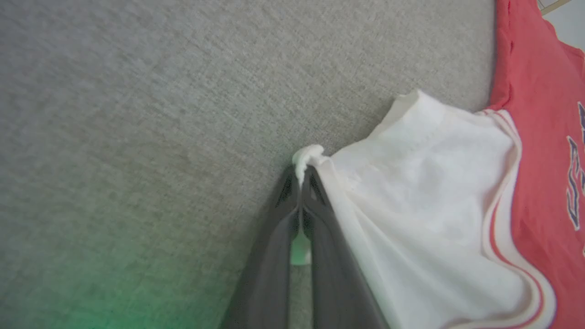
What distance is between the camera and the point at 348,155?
10.8cm

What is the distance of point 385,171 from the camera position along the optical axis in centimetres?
11.6

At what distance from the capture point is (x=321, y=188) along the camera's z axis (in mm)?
89

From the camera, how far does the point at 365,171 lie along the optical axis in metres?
0.115

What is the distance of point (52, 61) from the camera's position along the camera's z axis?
0.062 m

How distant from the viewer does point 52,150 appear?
0.062 m

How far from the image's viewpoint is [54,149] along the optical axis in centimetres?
6.3

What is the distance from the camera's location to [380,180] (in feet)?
0.380

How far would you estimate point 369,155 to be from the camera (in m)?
0.112
